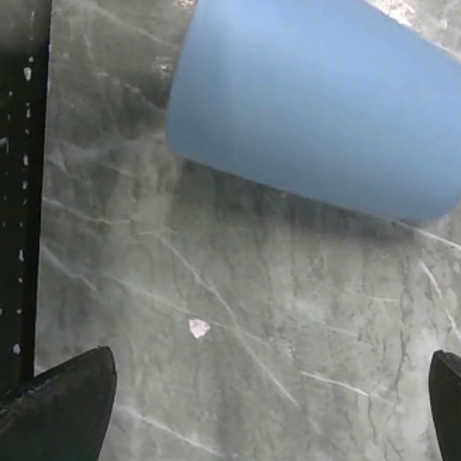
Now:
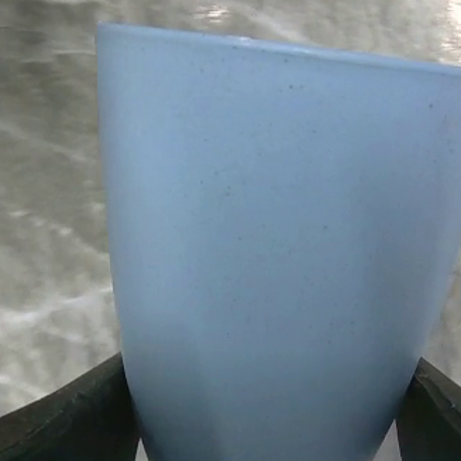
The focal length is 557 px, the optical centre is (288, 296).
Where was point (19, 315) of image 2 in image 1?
[83, 150]
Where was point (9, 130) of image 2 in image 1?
[109, 15]
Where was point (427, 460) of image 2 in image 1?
on the gripper
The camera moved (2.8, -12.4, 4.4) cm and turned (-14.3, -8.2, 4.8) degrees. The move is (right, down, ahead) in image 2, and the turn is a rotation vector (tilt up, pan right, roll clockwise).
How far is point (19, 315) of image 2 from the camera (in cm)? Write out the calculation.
Same point in image 1: (83, 150)
Lens distortion: small
With the camera's turn undone = (83, 150) rotated by (14.3, 8.2, -4.8) degrees = (137, 14)
Shift in y = 14 − 315 = -301 px
Pixels from centre = 14 − 296 = -282 px
Depth = (focal length × move down − pixels from centre × move ahead) ÷ shift = (557 × (-12.4) − (-282) × 4.4) ÷ (-301) = (-6906.8 − (-1240.8)) ÷ (-301) = -5666 ÷ (-301) = 18.8 cm
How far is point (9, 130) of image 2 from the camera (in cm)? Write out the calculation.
Same point in image 1: (109, 15)
Lens distortion: small
With the camera's turn undone = (109, 15) rotated by (14.3, 8.2, -4.8) degrees = (139, -155)
Shift in y = -155 − 130 = -285 px
Pixels from centre = -155 − 296 = -451 px
Depth = (focal length × move down − pixels from centre × move ahead) ÷ shift = (557 × (-12.4) − (-451) × 4.4) ÷ (-285) = (-6906.8 − (-1984.4)) ÷ (-285) = -4922.4 ÷ (-285) = 17.3 cm
